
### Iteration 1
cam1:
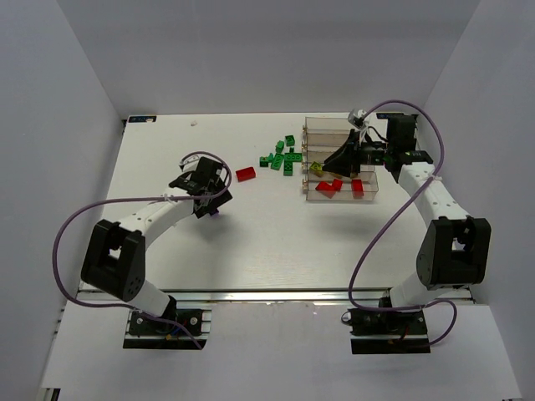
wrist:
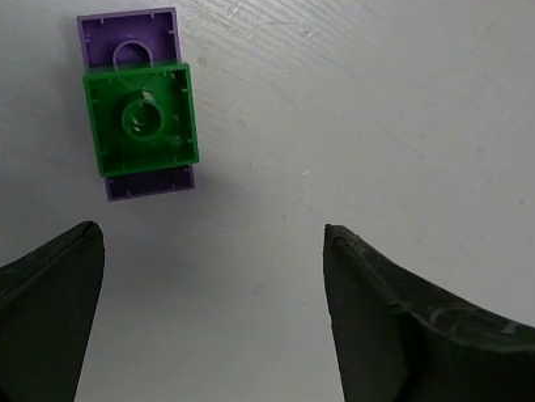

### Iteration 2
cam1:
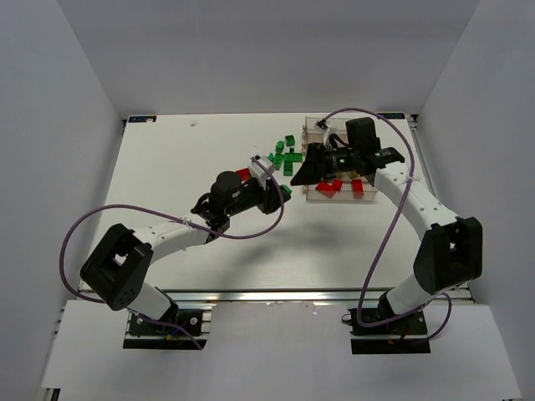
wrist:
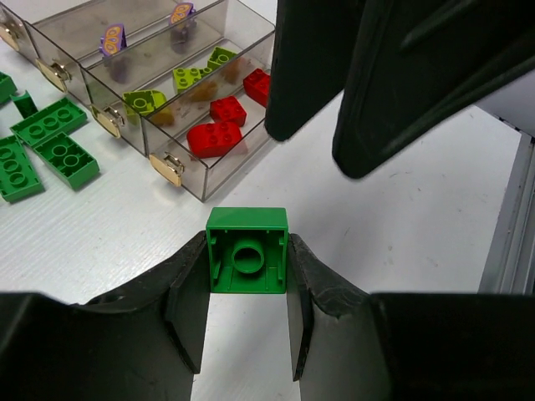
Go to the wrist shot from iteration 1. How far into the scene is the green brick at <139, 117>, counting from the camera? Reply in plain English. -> The depth of the green brick at <139, 117> is 0.156 m.
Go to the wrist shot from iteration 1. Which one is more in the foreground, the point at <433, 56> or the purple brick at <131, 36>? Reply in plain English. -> Measured from the camera, the closer of the point at <433, 56> and the purple brick at <131, 36> is the purple brick at <131, 36>.
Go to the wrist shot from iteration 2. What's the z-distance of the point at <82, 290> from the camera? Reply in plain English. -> The point at <82, 290> appears at a camera distance of 0.277 m.
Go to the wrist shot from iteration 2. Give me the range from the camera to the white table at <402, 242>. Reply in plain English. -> The distance between the lens and the white table at <402, 242> is 0.370 m.
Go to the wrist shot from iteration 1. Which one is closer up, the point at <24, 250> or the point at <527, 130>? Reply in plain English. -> Of the point at <24, 250> and the point at <527, 130>, the shallower in depth is the point at <24, 250>.
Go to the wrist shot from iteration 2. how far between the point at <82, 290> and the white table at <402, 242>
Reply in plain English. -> Measured in 3D, the distance from the point at <82, 290> to the white table at <402, 242> is 0.326 m.
